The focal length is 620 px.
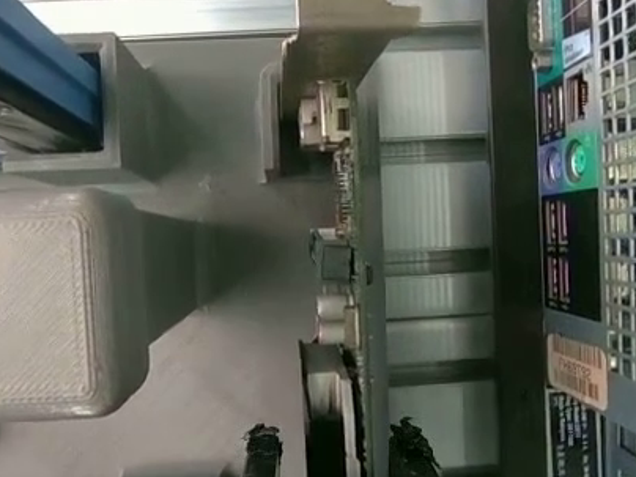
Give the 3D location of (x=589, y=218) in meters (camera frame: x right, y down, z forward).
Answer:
(0.075, -0.006, 0.173)

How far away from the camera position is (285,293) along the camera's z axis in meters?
0.215

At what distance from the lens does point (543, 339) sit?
0.667 feet

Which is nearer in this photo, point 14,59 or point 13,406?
point 13,406

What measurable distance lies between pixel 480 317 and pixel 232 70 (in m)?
0.123

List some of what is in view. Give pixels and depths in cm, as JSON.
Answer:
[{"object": "card", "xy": [350, 290], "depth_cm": 14.3}, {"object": "grey tray block", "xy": [3, 296], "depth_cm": 7.2}]

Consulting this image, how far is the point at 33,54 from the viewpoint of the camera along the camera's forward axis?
0.133m

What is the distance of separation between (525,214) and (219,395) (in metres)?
0.120

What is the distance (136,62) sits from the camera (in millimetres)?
194

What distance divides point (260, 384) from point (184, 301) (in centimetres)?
4.9

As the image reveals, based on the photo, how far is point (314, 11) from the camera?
3.70 inches

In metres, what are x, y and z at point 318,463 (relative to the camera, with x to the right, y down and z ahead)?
(0.000, 0.051, 0.138)

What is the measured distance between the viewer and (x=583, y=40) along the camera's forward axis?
0.172 metres

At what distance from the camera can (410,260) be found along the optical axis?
0.222m

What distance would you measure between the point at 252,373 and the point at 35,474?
0.274 feet

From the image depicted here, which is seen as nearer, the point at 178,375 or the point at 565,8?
the point at 565,8

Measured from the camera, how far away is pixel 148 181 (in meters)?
0.209

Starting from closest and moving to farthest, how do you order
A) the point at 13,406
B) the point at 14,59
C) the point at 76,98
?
the point at 13,406, the point at 14,59, the point at 76,98
